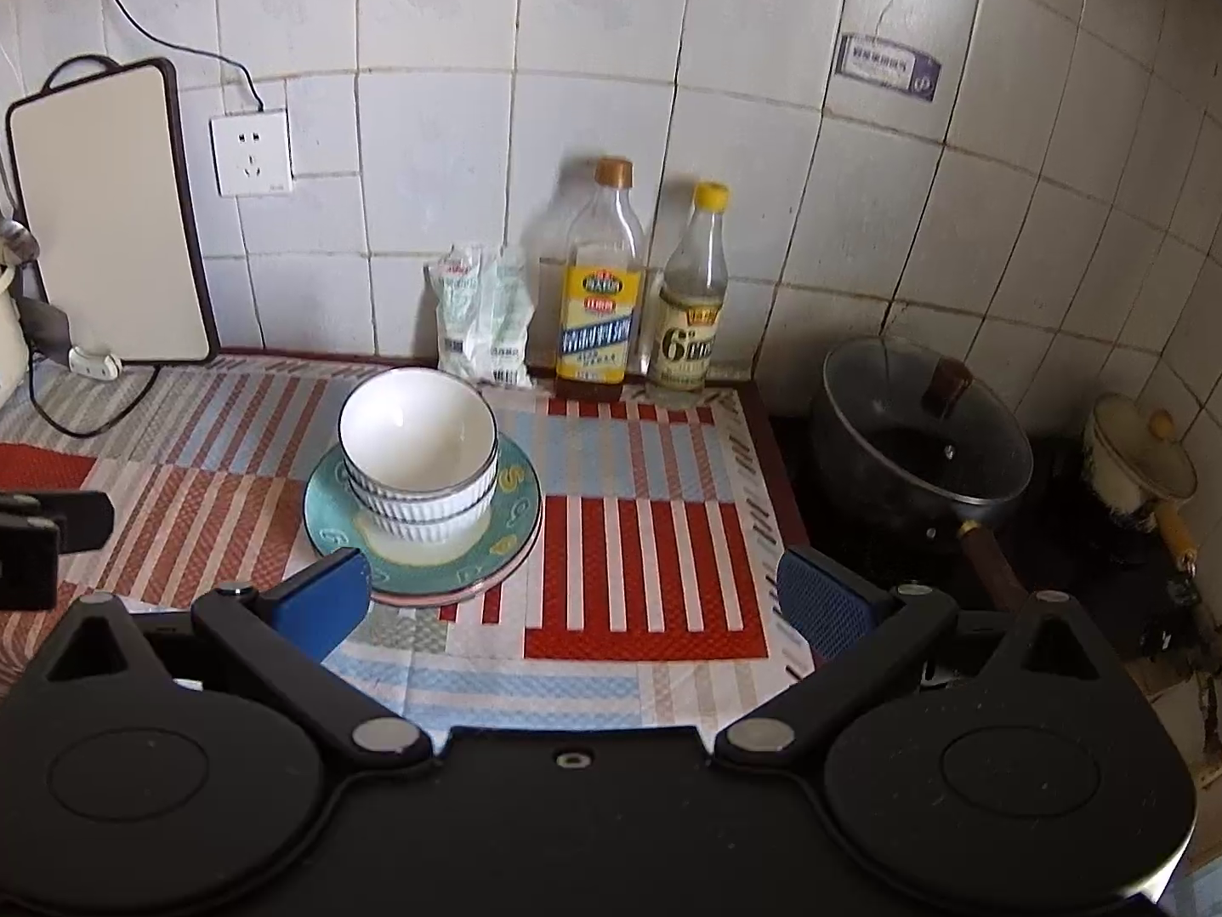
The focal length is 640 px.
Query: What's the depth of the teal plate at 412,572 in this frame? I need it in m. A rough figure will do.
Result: 0.48 m.
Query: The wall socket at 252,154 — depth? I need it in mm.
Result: 562 mm.
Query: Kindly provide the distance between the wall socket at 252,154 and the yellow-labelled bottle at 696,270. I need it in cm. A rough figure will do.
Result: 47 cm.
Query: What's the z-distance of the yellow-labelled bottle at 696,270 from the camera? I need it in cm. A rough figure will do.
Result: 61 cm.
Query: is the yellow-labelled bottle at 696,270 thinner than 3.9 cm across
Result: No.
